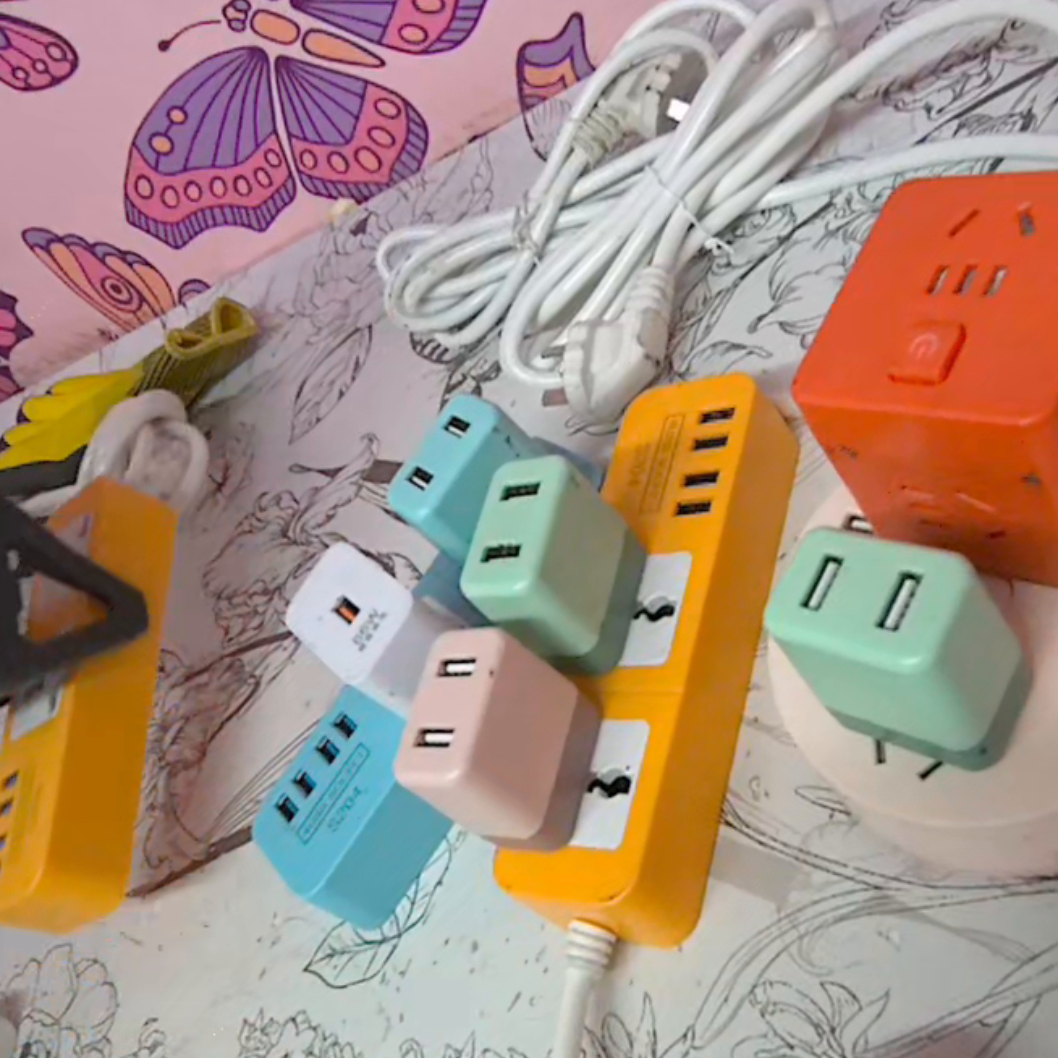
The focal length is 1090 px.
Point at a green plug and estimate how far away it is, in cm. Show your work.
Position in the image: (888, 623)
Edges: (770, 598), (1028, 684)
Size in the image = sqrt((1028 - 770)^2 + (684 - 598)^2) = 272 px
Actual size: about 5.6 cm
Distance = focal length * actual size / size in the image = 1090 * 5.6 / 272 = 22.4 cm
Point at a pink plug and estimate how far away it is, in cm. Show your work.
Position in the image: (500, 717)
Edges: (408, 714), (587, 759)
Size in the image = sqrt((587 - 408)^2 + (759 - 714)^2) = 185 px
Actual size: about 4.9 cm
Distance = focal length * actual size / size in the image = 1090 * 4.9 / 185 = 28.9 cm
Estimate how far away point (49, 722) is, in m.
0.375
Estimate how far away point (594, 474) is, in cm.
39.1
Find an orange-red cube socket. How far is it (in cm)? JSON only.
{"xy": [1007, 366], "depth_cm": 20.8}
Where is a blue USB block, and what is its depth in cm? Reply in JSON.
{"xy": [350, 838], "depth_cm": 33.6}
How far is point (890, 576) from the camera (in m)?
0.216
